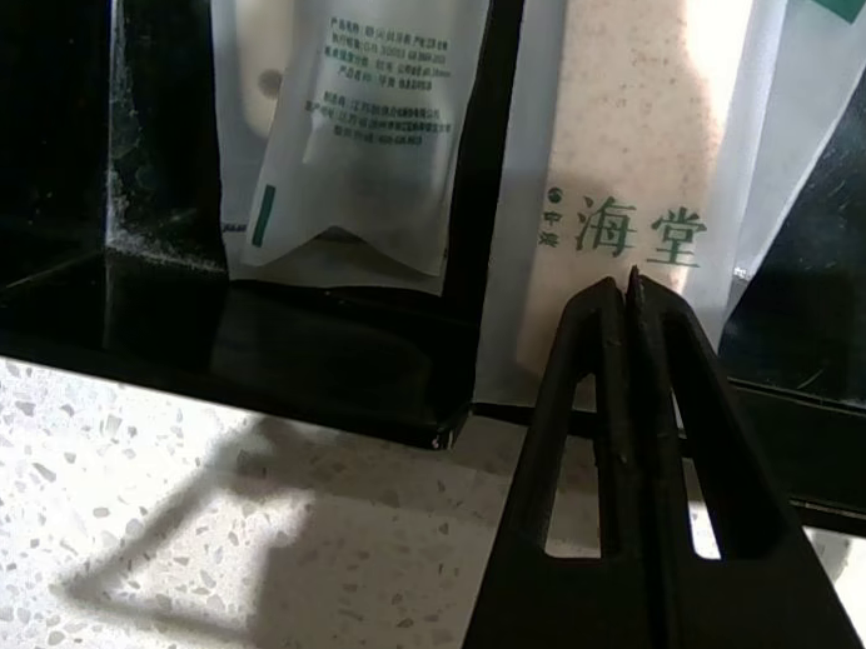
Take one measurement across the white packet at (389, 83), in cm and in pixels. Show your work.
Real size ≈ 2.9 cm
Edge pixels: (288, 68), (468, 96)
Size in pixels = √((468 − 288)² + (96 − 68)²) = 182 px
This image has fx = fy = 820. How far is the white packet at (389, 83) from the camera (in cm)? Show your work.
Depth = focal length × real size / size in pixels = 820 × 2.9 / 182 = 13.1 cm
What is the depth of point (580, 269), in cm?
13.4
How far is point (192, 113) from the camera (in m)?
0.152
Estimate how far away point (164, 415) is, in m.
0.177
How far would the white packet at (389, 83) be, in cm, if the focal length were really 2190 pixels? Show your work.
Depth = focal length × real size / size in pixels = 2190 × 2.9 / 182 = 34.9 cm
